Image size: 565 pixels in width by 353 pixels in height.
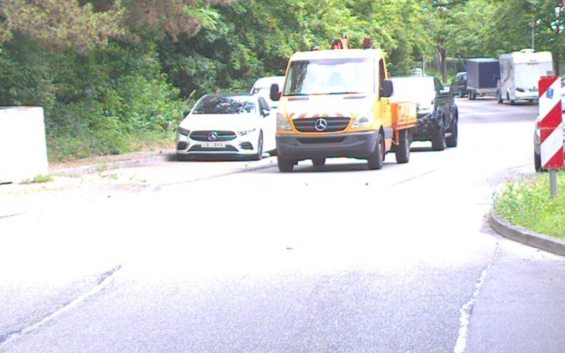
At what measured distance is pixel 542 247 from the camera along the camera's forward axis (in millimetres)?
22720

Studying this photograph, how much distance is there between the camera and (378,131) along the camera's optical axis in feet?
146

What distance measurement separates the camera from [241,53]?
64.4 m

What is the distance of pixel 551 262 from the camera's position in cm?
2028

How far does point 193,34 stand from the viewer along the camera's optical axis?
179ft

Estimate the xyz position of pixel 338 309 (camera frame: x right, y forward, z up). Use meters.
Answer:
(0.38, 16.21, -0.89)

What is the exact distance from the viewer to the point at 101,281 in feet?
61.2

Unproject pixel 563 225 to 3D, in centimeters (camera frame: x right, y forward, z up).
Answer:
(270, 2298, -47)

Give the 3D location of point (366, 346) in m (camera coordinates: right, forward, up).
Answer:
(0.50, 14.06, -0.99)

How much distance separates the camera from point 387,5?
7133cm

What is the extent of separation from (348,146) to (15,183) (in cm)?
1208

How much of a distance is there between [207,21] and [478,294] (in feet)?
125

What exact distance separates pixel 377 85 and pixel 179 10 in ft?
23.7

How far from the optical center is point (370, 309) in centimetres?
1622

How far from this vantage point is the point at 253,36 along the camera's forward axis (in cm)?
6425
